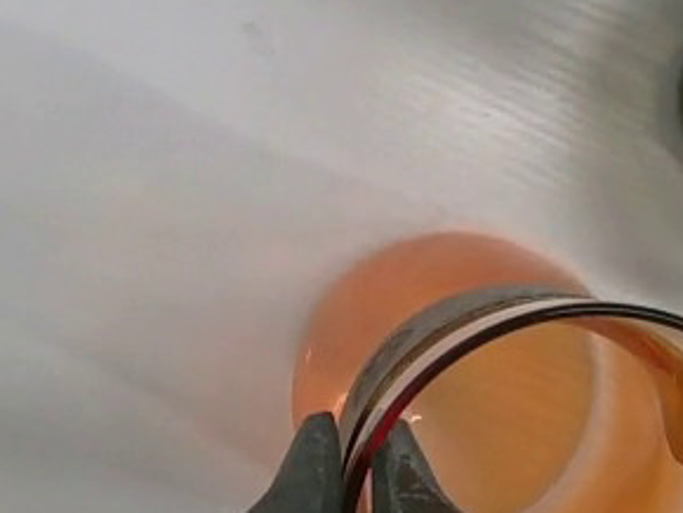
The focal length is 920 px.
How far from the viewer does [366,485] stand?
0.115 metres

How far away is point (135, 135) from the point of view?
243 mm

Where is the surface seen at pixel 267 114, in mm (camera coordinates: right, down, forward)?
(-19, -37, 245)

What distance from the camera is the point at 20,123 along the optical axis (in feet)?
0.794

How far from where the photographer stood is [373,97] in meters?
0.246

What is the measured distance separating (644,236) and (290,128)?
3.94 inches

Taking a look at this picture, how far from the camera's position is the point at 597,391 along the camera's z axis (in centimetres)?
23.9

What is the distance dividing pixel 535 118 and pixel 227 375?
107mm

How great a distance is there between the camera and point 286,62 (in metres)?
0.244

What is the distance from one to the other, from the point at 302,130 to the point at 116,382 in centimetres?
8.3

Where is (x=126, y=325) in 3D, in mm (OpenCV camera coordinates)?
(-57, 19, 245)

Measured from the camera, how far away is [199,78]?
0.243m

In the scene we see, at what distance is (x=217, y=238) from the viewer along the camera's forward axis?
0.245 metres

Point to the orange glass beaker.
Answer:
[554,436]

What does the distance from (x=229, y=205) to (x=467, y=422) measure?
85mm
